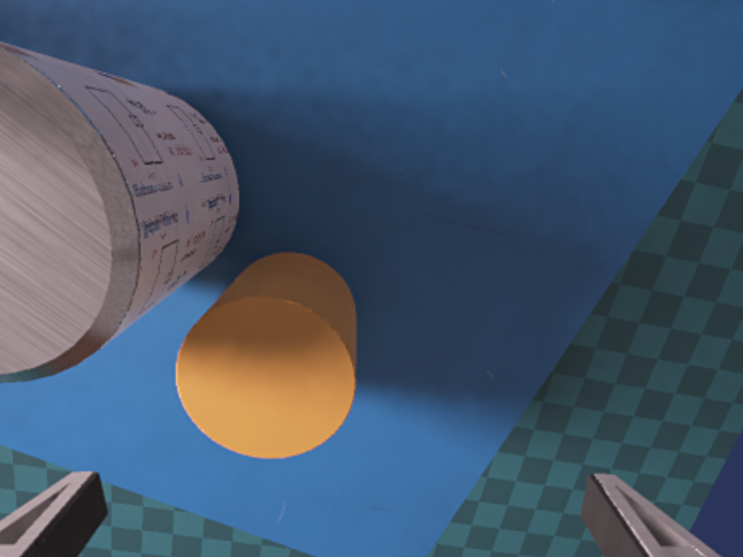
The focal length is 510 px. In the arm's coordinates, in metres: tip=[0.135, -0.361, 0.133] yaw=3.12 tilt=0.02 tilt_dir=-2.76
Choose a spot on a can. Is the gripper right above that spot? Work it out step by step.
Can: at (21, 202)
Spot straight below the gripper: (349, 374)
Offset right in the picture ≈ -0.065 m
Offset up in the picture ≈ 0.057 m
Picture right, in the arm's axes = (cos(yaw), sin(yaw)) = (cos(3.12), sin(3.12)) = (-1.000, 0.022)
Picture up, in the arm's axes = (-sin(yaw), cos(yaw)) = (-0.022, -1.000)
Move = offset right × picture right + offset up × picture up = -0.065 × (-1.000, 0.022) + 0.057 × (-0.022, -1.000) = (0.064, -0.058) m
New position = tip + move = (0.135, -0.361) + (0.064, -0.058) = (0.199, -0.419) m
Length of the move = √(0.064² + (-0.058)²) = 0.086 m
Lined up (within 0.02 m)? 0.086 ≥ 0.02, so no
